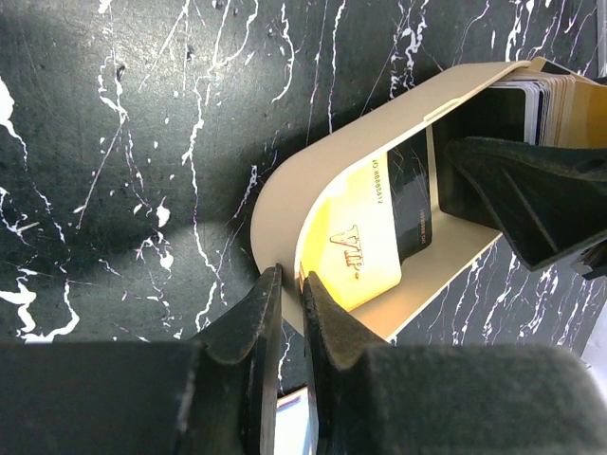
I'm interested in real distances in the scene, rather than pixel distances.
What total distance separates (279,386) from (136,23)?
8.33 inches

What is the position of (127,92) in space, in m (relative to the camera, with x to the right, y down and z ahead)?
(-0.064, -0.052, 0.139)

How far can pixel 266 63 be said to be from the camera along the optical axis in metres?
0.16

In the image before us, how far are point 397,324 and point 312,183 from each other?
0.319ft

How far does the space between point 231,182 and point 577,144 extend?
0.18 meters

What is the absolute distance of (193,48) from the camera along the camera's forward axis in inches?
5.74

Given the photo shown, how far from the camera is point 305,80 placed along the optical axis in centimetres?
17.6

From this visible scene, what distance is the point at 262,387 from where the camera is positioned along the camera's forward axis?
8.2 cm

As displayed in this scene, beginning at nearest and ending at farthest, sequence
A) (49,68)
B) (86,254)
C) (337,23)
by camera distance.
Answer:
(49,68), (86,254), (337,23)

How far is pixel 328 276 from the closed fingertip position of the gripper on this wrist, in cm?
3.9

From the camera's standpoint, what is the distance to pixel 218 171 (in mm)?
169

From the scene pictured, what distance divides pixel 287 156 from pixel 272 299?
9.4 centimetres

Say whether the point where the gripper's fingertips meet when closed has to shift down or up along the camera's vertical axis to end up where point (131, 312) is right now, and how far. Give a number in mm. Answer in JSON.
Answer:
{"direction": "down", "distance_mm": 19}

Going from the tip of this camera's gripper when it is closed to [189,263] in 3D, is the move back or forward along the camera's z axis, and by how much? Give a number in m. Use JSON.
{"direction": "forward", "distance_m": 0.028}

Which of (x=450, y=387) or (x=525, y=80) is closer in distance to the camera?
(x=450, y=387)

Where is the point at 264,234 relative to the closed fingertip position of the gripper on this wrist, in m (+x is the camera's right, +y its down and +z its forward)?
(-0.012, -0.017, 0.004)

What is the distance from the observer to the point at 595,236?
150 mm

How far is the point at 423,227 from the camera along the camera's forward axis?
224 millimetres

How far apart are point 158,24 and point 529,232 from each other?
190 mm

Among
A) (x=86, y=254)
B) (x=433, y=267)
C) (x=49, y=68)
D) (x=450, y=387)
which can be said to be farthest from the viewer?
(x=433, y=267)

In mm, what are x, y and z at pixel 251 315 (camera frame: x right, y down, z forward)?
(-11, 22, 95)

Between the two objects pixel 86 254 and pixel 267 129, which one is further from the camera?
pixel 267 129

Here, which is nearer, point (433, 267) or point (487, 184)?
point (487, 184)

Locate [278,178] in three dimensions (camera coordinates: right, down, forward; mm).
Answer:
(-8, -21, 153)

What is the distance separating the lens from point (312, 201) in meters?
0.13

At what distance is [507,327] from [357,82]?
34.4cm

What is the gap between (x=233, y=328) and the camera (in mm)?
86
